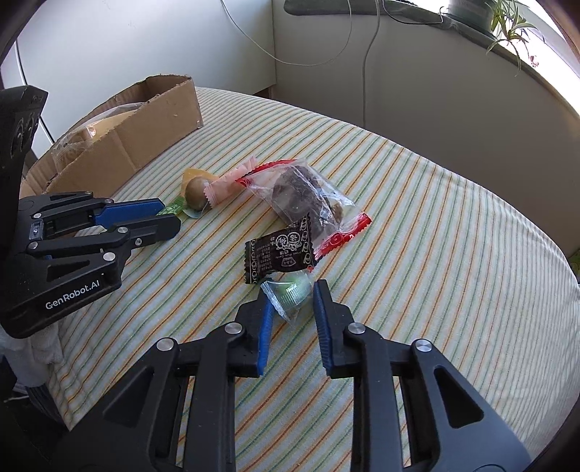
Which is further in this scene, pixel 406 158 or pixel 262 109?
pixel 262 109

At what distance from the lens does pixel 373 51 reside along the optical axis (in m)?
0.36

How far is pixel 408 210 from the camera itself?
155 millimetres

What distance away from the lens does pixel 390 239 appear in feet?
0.46

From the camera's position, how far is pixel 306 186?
132 millimetres

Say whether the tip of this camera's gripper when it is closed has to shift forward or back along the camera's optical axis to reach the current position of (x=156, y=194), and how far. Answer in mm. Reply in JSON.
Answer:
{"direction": "forward", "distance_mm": 43}

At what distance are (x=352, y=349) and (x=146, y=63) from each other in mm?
507

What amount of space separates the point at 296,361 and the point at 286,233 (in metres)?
0.07

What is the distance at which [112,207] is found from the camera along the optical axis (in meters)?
0.12

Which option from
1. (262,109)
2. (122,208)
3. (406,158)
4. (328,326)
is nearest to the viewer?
(328,326)

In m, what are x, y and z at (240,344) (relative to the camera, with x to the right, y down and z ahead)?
(-0.018, 0.041, 0.071)

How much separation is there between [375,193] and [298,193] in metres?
0.07

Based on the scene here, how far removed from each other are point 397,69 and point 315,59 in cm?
21.8

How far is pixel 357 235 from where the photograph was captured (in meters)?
0.14

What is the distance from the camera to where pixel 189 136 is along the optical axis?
0.22m

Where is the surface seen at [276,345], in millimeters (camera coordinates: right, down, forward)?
(-7, 62, 109)

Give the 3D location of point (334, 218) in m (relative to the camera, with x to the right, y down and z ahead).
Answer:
(0.026, -0.006, 0.133)

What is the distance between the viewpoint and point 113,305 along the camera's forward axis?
0.11m

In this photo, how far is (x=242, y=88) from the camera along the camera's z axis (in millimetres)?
521

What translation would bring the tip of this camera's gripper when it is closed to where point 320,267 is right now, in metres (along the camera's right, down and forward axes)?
(0.017, -0.014, 0.004)

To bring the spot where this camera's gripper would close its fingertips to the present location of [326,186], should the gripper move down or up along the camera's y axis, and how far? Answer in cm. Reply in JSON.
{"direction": "up", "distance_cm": 6.3}

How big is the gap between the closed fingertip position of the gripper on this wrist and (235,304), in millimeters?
34

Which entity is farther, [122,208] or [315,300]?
[122,208]

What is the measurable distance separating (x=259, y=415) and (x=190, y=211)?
0.472 ft

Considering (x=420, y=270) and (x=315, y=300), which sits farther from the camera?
(x=420, y=270)

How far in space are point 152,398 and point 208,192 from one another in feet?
0.43

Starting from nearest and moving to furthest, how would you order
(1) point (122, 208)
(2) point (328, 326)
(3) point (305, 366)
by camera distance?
(2) point (328, 326) → (3) point (305, 366) → (1) point (122, 208)
